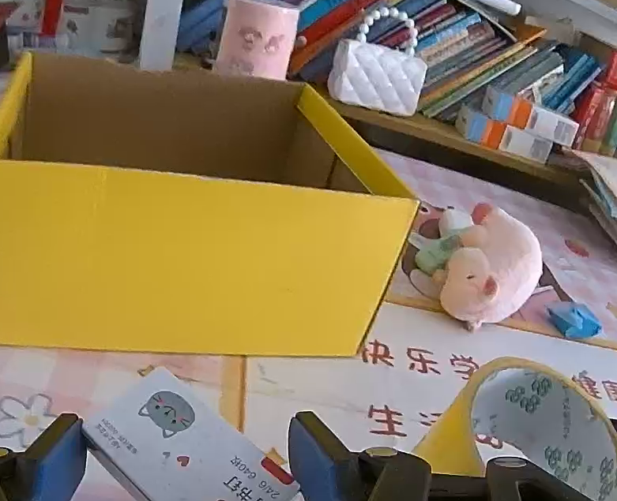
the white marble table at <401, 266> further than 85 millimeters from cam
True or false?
There isn't a white marble table in this view.

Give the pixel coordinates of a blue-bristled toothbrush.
I don't see any blue-bristled toothbrush in this image.

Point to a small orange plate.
I can't tell, because I don't see any small orange plate.

